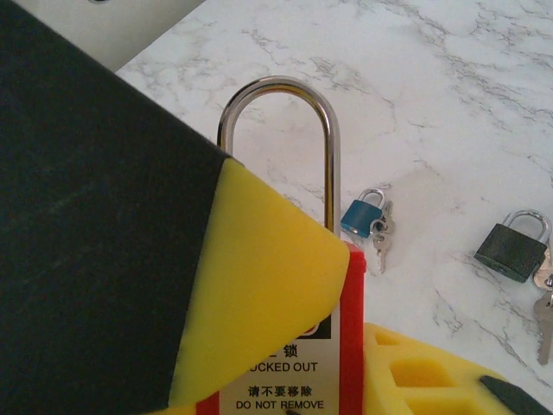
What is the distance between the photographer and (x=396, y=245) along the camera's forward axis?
25.6 cm

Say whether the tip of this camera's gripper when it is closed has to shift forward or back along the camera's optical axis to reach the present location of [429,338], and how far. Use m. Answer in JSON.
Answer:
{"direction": "forward", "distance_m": 0.125}

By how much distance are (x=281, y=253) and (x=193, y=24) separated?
0.578m

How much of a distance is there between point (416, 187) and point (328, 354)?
0.768ft

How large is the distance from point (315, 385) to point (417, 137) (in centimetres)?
27.6

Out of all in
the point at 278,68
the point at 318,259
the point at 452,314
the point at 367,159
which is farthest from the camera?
the point at 278,68

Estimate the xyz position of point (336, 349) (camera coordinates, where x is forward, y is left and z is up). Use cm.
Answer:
(7.1, -1.3, -2.9)

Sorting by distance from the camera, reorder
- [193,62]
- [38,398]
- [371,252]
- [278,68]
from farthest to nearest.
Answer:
1. [193,62]
2. [278,68]
3. [371,252]
4. [38,398]

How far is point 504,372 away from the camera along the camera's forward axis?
198mm

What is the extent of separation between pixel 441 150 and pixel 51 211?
0.300 metres

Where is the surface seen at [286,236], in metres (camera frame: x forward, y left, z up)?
(0.060, -0.002, -0.005)

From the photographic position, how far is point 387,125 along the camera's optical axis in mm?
317

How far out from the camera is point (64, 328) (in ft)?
0.138

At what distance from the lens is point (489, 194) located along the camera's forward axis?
0.254 meters

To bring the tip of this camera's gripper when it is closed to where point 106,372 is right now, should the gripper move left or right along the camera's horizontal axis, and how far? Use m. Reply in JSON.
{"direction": "left", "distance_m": 0.023}

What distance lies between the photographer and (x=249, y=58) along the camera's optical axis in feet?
1.445

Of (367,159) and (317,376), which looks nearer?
(317,376)

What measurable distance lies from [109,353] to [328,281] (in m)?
0.041

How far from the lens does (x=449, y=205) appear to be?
10.21 inches

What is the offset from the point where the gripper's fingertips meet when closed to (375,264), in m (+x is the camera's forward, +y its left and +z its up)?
(0.160, -0.073, -0.005)

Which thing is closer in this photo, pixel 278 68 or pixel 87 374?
pixel 87 374

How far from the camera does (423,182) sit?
10.84 inches

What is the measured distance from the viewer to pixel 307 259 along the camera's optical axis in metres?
0.065

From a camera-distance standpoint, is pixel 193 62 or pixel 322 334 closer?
pixel 322 334

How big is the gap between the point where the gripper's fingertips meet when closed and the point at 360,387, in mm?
29

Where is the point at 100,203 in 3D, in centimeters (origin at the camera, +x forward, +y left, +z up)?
(4.4, 2.3, 0.1)

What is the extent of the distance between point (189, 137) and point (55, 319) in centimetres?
2.9
